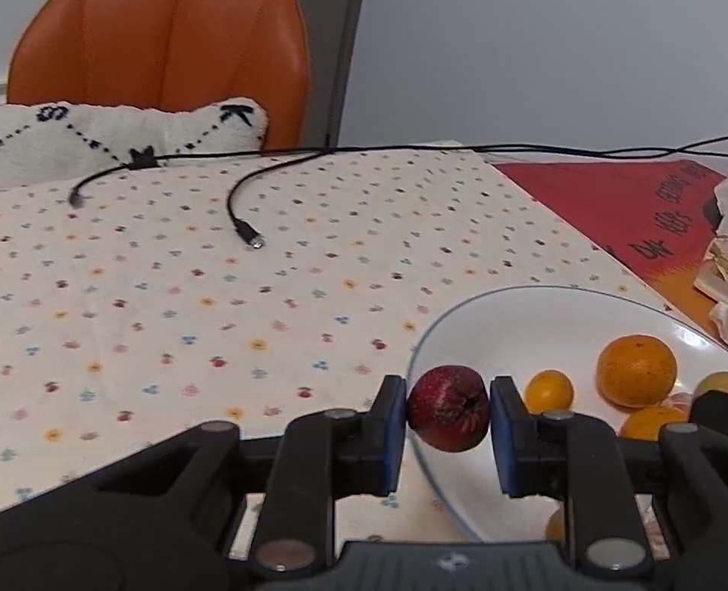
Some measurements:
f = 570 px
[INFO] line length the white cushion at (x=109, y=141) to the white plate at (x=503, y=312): 0.625 metres.
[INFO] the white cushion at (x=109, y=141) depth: 0.696 metres.
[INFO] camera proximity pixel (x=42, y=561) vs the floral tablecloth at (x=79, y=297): Pixel (x=42, y=561).
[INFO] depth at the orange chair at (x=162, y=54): 0.778 metres.
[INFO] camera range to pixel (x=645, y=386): 0.259 metres.
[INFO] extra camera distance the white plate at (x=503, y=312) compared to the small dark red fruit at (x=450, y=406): 0.155 metres.
